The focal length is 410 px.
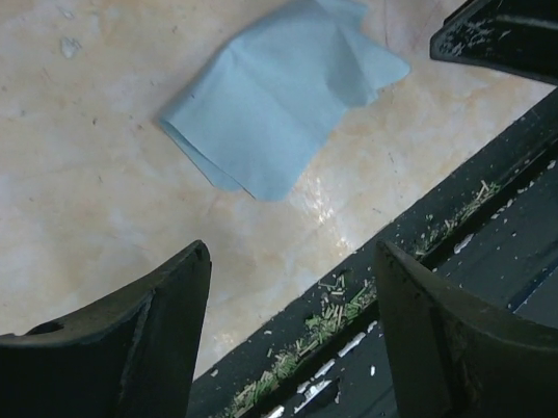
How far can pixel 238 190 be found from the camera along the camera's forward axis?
0.21 meters

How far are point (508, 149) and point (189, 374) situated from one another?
271 millimetres

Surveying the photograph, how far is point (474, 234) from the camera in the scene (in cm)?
26.1

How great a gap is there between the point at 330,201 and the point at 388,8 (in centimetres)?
11.9

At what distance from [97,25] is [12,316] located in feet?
0.45

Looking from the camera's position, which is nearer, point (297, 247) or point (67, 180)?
point (67, 180)

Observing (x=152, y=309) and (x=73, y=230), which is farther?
(x=73, y=230)

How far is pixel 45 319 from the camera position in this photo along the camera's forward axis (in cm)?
18.5

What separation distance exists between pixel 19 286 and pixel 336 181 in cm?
16.2

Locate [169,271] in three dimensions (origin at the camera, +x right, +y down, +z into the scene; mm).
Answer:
(-30, 17, 114)

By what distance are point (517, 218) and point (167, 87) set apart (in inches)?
9.38

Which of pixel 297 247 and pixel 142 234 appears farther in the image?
pixel 297 247

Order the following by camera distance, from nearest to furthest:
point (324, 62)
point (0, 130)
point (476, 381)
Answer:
point (476, 381), point (0, 130), point (324, 62)

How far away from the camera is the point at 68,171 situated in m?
0.18

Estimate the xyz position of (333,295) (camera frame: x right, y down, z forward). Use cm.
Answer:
(3.3, 5.3, 24.9)

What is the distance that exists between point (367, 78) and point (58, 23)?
15.5 cm

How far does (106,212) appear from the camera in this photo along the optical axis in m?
0.19

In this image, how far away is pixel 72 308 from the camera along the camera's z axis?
0.19m

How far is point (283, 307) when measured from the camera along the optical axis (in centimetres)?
22.1

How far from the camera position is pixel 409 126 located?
0.24 meters

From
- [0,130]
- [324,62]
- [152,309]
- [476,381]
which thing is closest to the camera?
[476,381]

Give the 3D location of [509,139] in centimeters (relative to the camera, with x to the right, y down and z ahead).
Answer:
(16.8, -5.0, 28.7)

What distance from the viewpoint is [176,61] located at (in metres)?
0.20
